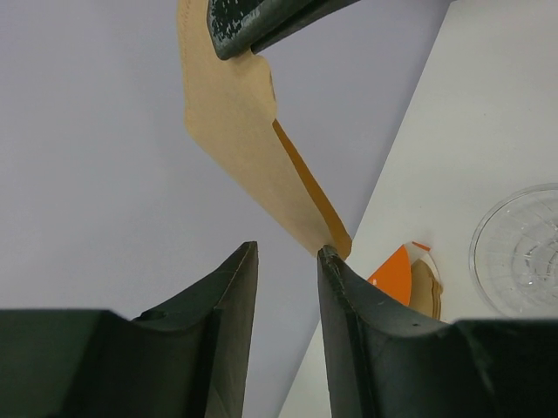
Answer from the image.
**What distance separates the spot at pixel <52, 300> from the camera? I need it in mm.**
About 541mm from the camera.

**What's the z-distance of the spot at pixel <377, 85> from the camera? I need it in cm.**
Approximately 66.9cm.

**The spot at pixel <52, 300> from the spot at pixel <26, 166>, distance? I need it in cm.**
It's about 21.4cm.

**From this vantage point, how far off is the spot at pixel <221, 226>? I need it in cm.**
62.0cm.

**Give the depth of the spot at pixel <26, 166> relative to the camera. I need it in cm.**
48.8cm or so.

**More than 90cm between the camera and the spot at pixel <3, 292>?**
No

